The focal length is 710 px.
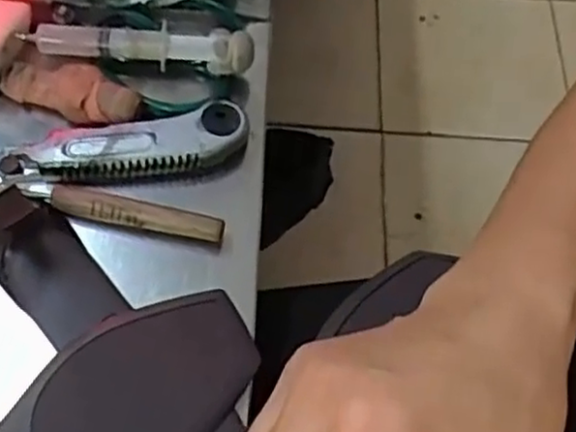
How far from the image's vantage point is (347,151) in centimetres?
144.4

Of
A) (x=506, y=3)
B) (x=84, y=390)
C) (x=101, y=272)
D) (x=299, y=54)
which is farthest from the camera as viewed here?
(x=506, y=3)

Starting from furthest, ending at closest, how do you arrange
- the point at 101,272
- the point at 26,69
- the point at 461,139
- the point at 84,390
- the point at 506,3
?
the point at 506,3
the point at 461,139
the point at 26,69
the point at 101,272
the point at 84,390

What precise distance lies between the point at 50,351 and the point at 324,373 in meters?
0.209

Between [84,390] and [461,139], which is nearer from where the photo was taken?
[84,390]

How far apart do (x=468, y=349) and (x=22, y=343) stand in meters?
0.251

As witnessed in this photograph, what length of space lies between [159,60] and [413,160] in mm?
1060

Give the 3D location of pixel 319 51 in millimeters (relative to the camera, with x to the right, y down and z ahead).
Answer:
(61, -318, 1377)

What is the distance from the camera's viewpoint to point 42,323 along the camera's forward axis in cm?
37.8

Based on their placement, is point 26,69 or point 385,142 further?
point 385,142

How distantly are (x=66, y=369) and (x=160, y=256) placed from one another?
86 millimetres

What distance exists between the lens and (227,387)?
368 mm

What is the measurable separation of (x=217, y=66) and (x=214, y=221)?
0.111 m

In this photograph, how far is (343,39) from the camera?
4.615 ft

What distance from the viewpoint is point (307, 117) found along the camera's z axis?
1.454 m

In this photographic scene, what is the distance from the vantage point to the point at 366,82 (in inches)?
58.81

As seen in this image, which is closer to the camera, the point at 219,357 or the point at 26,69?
the point at 219,357

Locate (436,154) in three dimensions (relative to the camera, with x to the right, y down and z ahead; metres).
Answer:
(0.304, -0.126, 1.473)

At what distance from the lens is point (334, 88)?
145.0 centimetres

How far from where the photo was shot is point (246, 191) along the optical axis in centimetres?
44.4

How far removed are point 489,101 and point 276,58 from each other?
0.490 m

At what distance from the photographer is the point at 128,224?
0.406 metres

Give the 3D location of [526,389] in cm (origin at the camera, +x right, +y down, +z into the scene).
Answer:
(7.0, 5.1, 21.2)
